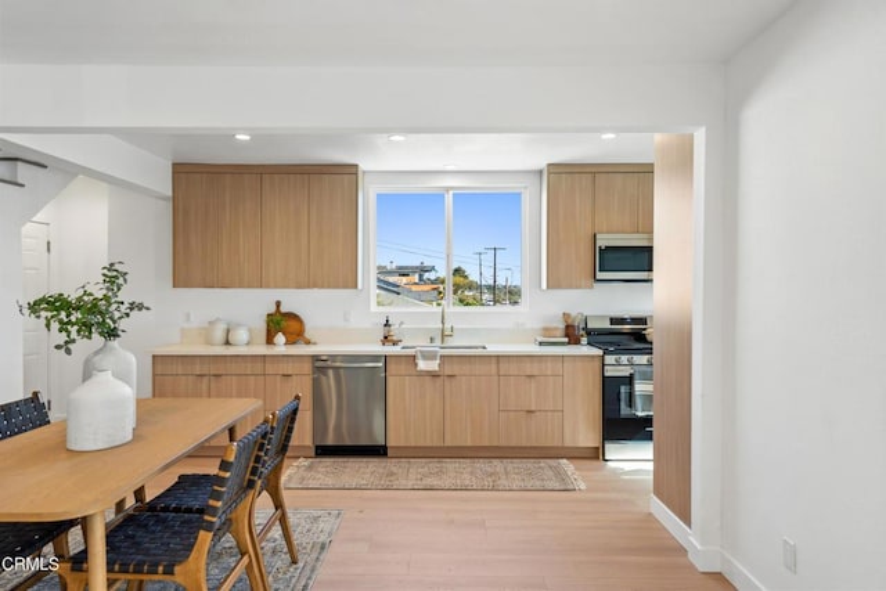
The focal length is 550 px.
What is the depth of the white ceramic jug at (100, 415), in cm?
206.2
